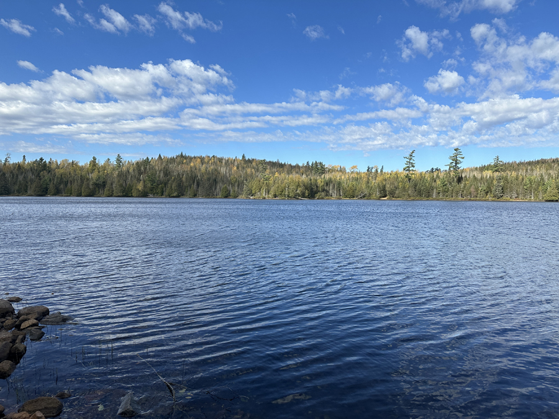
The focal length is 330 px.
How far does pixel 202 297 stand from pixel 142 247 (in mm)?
20023

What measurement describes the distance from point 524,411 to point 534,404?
60cm

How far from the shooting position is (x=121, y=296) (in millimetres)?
19453

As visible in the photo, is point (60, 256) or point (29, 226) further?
point (29, 226)

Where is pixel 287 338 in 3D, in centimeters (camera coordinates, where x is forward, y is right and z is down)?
(1384, 32, 537)

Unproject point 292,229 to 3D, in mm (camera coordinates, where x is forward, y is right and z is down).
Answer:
(55000, 2102, 3383)

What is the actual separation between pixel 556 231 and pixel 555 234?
20.9ft

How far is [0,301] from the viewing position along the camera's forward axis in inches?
645

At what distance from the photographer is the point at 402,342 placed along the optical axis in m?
13.5

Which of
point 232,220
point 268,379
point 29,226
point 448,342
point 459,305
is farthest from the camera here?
point 232,220

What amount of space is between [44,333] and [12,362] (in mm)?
2826

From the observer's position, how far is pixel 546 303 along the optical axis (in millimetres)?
18281

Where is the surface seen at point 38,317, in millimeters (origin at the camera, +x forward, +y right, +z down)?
(15953, -11552, 5174)

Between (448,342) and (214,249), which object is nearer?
(448,342)

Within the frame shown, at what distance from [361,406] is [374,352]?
3.53 meters

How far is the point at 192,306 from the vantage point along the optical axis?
58.5ft

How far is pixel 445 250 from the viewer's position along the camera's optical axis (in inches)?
1406

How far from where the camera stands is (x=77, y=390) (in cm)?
1021

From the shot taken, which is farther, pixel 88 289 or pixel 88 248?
pixel 88 248

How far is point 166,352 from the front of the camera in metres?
12.6

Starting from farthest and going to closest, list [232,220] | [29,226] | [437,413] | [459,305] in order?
[232,220] → [29,226] → [459,305] → [437,413]

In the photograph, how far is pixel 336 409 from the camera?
9.21 m

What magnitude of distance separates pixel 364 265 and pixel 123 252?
23146 millimetres
